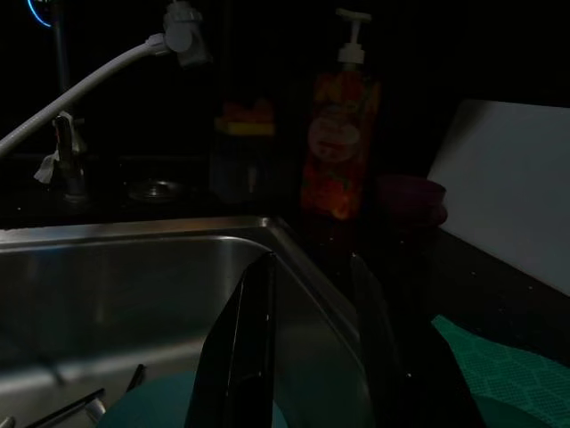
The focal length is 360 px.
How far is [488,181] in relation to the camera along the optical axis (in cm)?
48.4

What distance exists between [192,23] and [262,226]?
0.898 ft

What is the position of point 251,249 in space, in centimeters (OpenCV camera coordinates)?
(-4.8, 6.1, 49.4)

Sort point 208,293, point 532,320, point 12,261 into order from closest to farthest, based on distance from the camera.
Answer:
point 532,320, point 12,261, point 208,293

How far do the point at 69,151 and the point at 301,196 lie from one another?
0.302 metres

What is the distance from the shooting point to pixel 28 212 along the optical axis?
0.440 meters

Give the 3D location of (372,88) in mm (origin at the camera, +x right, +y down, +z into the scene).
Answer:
(110, -148, 458)

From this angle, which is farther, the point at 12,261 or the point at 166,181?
the point at 166,181

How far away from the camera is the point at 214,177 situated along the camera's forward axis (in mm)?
543

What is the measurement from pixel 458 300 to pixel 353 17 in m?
0.353

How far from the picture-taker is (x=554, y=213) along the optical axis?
1.359 ft

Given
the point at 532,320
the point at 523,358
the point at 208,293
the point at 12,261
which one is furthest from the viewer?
the point at 208,293

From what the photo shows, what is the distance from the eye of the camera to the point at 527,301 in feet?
1.202

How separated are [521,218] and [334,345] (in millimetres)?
290

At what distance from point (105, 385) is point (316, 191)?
0.382 meters

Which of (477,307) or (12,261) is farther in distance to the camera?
(12,261)

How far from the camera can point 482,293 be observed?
14.76 inches

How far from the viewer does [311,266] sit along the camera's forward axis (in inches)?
16.47

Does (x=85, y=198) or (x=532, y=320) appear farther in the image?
(x=85, y=198)

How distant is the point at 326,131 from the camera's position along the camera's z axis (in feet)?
1.582

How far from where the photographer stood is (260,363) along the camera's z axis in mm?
67

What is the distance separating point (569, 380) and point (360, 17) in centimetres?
42.0

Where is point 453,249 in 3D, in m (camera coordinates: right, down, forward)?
(0.220, 0.059, 0.470)
